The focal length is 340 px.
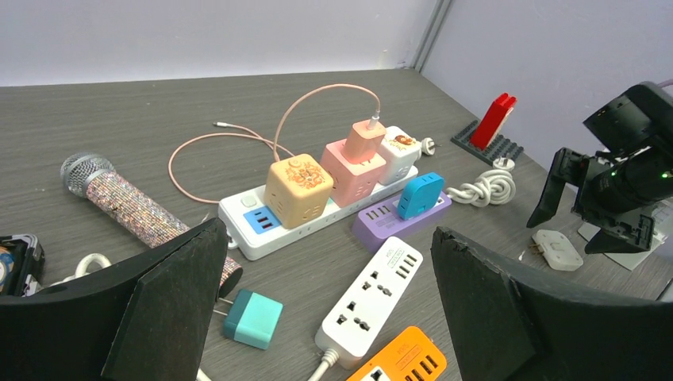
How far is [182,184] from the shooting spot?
435mm

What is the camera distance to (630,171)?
1.253 ft

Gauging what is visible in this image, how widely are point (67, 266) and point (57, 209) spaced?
0.08 meters

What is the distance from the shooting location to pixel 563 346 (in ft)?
0.21

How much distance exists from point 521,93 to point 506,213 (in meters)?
0.36

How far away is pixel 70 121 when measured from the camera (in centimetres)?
46.2

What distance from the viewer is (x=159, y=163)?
1.475 feet

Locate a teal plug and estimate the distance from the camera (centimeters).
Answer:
(253,320), 30.8 centimeters

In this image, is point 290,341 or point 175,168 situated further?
point 175,168

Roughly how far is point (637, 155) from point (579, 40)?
0.41 m

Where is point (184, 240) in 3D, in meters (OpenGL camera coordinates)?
(-0.051, -0.017, -0.115)

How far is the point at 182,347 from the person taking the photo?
0.345 ft

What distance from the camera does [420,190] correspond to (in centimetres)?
41.7

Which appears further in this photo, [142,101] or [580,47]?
[580,47]

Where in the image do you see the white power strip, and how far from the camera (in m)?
[374, 298], 0.353 m

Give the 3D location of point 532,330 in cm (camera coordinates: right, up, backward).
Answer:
(4.3, -3.1, -7.5)

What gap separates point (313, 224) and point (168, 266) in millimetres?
319

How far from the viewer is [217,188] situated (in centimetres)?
44.6

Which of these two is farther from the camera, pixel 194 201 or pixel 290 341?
pixel 194 201
